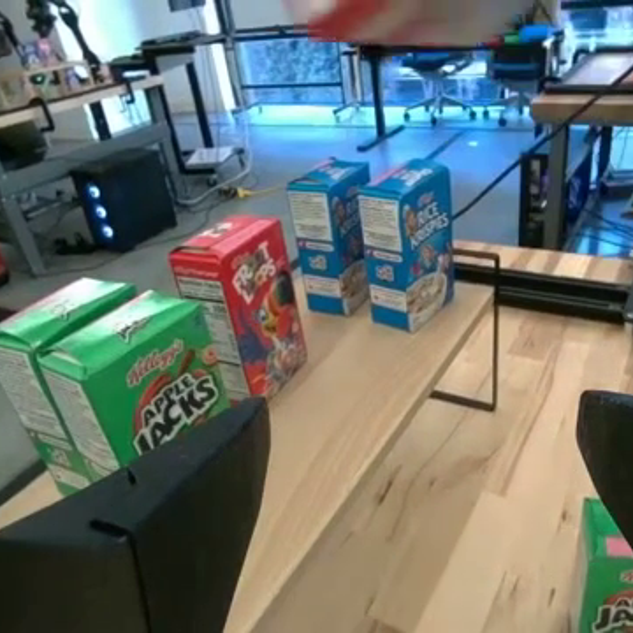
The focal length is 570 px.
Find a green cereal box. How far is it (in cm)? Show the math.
Position in the image: (130, 370)
Endpoints: (63, 416), (209, 339)
Apparent span = √((209 - 63)² + (416 - 339)²) = 165 px
True span ≈ 8.1 cm
Distance from the camera = focal length · true span / apparent span = 570 · 8.1 / 165 = 28.0 cm
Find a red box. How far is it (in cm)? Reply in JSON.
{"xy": [232, 275], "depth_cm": 36.2}
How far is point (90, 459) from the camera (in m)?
0.300
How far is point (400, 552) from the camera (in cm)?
47.0
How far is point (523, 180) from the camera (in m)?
2.675
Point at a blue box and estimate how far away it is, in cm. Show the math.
Position in the image: (405, 201)
Endpoints: (402, 168), (415, 329)
Apparent span = √((415 - 402)² + (329 - 168)²) = 162 px
True span ≈ 13.2 cm
Distance from the camera = focal length · true span / apparent span = 570 · 13.2 / 162 = 46.4 cm
